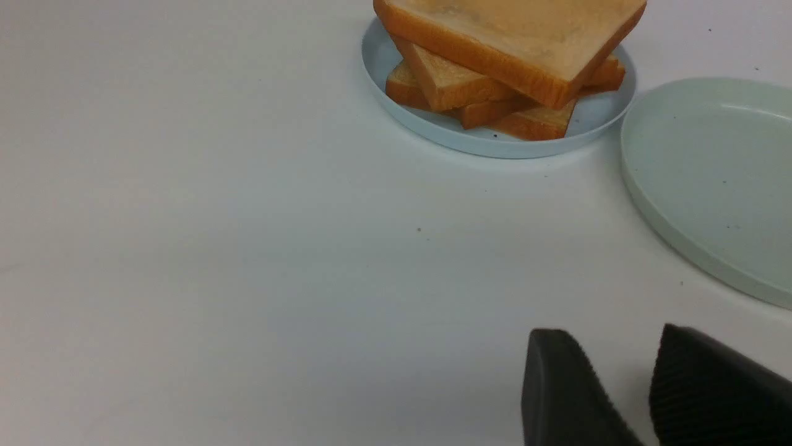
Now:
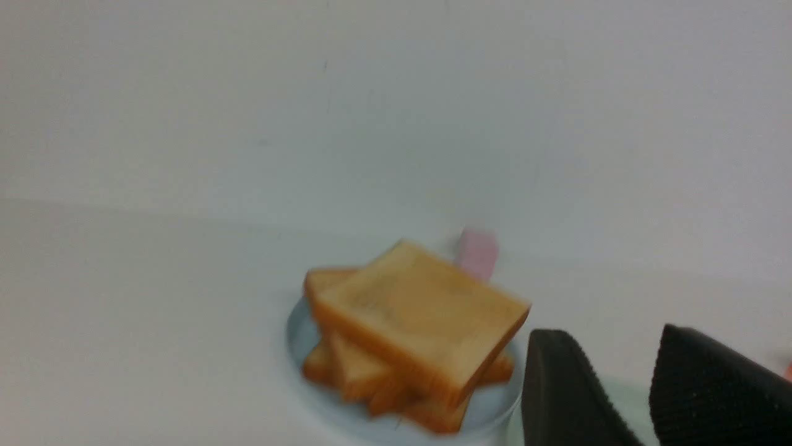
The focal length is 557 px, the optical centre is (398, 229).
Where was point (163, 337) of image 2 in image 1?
[235, 67]
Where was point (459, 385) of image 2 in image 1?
[565, 81]
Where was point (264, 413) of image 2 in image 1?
[349, 135]
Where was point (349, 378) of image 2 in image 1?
[438, 85]
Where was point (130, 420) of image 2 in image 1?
[217, 144]
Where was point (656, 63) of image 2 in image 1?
out of view
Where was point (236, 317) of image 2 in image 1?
[306, 44]
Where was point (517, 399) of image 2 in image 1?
[624, 109]
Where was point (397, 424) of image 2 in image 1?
[489, 141]
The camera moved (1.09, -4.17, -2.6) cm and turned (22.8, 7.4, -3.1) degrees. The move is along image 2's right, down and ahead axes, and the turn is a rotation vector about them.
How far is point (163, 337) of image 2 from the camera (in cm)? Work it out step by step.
Same point in image 1: (235, 67)
Lens distortion: small
Without the rotation = (235, 67) rotated by (-22.8, -7.4, 3.1) degrees = (164, 281)
Disparity in y = 281 − 337 = -56 px
Pixels from centre = 281 − 229 = 52 px
Depth = (focal length × move down − pixels from centre × move ahead) ÷ disparity = (557 × (-4.17) − 52 × (-2.6)) ÷ (-56) = (-2322.69 − (-135.2)) ÷ (-56) = -2187.49 ÷ (-56) = 39.1 cm
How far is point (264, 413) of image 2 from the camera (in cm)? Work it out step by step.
Same point in image 1: (349, 135)
Lens distortion: small
Without the rotation = (349, 135) rotated by (-22.8, -7.4, 3.1) degrees = (272, 356)
Disparity in y = 356 − 413 = -57 px
Pixels from centre = 356 − 229 = 127 px
Depth = (focal length × move down − pixels from centre × move ahead) ÷ disparity = (557 × (-4.17) − 127 × (-2.6)) ÷ (-57) = (-2322.69 − (-330.2)) ÷ (-57) = -1992.49 ÷ (-57) = 35.0 cm
